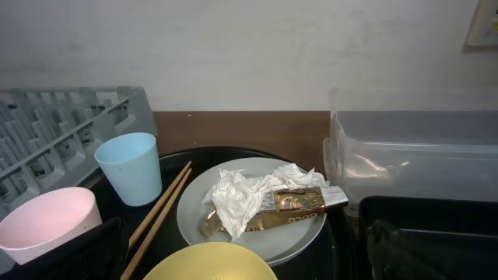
- You're looking through the wrist camera. How would you move to aim straight at the yellow bowl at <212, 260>? Measure in inches.
= left 1.3, down 5.2
- What is the remaining forward travel for the fingers to reach the plate at <277, 243>? Measure in inches.
= 5.4
- What left/right and up/down correction puts the plate at <277, 243> dead ahead of the jaws? Measure in inches.
= right 1.3, down 6.0
- gripper to the pink-white cup: go left or go right?
= left
- How long is a straight line from the fingertips to the white tissue? Measure in inches.
= 8.5
- What's the straight-line gap from fingertip to the chopstick at <158, 222>? Measure in inches.
= 10.3
